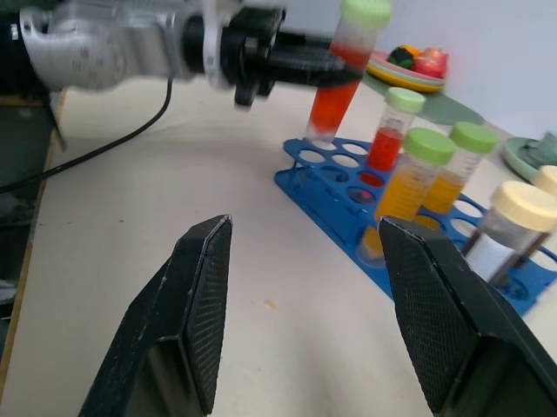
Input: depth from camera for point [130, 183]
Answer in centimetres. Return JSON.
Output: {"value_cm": 30.7}
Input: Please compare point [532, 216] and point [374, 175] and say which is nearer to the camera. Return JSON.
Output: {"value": "point [532, 216]"}
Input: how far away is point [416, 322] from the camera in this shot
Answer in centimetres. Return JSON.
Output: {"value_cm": 7.7}
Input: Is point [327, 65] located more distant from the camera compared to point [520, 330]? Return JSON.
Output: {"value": true}
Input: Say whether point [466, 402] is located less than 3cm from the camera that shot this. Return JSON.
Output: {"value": false}
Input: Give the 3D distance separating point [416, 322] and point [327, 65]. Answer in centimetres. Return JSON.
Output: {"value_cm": 20.5}
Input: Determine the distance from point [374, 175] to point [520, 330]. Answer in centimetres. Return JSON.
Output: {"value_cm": 28.1}
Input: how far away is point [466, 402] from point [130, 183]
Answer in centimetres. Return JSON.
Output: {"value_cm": 30.0}
